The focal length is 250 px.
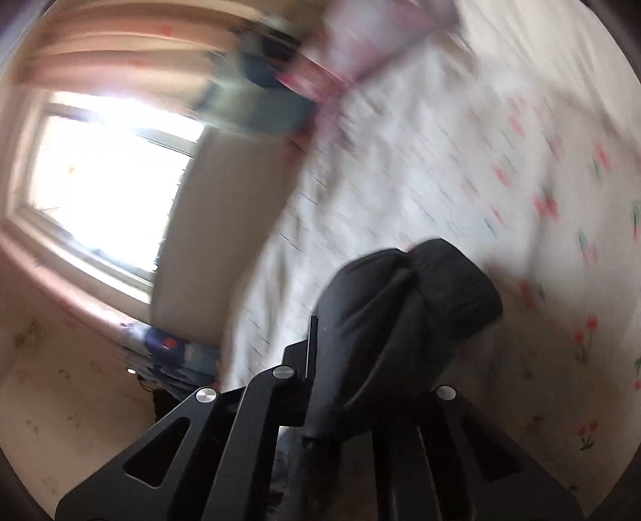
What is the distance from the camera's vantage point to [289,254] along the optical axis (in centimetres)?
53.3

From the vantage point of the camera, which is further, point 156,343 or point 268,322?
point 156,343

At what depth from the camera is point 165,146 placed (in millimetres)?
828

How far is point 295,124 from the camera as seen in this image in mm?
671

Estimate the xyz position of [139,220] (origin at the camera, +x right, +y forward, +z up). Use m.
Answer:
(-0.845, 0.922, 0.204)

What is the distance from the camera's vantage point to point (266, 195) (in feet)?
2.889

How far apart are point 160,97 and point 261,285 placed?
0.790 m

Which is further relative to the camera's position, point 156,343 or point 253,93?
point 156,343

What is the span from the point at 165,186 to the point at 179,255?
324 millimetres

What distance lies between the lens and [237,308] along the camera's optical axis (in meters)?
0.784

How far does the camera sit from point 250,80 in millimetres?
619

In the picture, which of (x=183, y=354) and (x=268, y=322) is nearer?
(x=268, y=322)

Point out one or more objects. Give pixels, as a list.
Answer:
- cherry-print sheet (521, 180)

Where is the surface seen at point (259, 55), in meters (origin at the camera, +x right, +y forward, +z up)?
(-0.202, 0.594, 0.702)

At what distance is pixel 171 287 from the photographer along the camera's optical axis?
0.915m

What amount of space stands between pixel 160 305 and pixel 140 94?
2.979 ft

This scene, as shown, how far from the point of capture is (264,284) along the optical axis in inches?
23.73

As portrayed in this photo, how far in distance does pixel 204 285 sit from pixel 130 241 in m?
0.496
